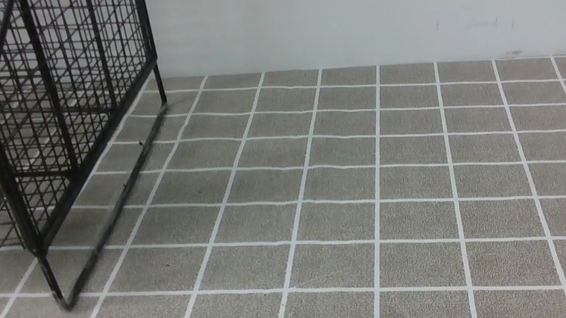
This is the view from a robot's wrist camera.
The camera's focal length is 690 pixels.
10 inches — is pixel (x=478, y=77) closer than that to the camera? no
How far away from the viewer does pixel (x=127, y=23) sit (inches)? ~21.0 inches
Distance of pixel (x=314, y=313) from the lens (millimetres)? ~337 millimetres
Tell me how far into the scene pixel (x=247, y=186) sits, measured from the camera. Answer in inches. ~17.4 inches
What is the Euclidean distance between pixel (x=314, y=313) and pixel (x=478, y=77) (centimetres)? ~27.6 centimetres
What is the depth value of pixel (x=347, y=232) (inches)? ~15.3 inches
